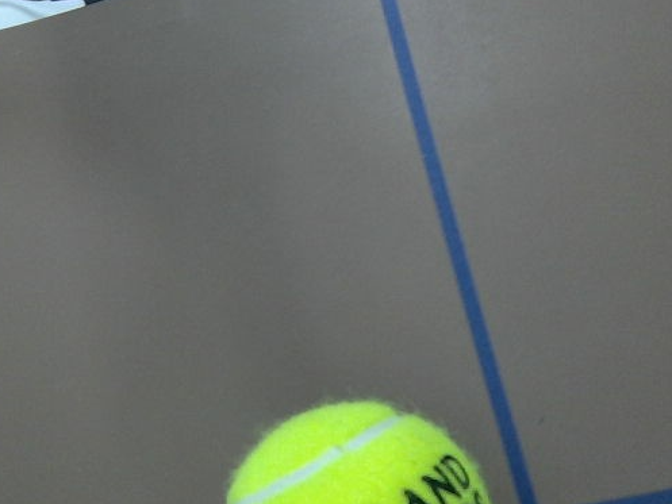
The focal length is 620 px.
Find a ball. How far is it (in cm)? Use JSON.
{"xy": [354, 474], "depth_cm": 12.1}
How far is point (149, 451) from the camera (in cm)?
39.6
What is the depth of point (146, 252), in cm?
41.5
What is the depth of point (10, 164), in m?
0.435
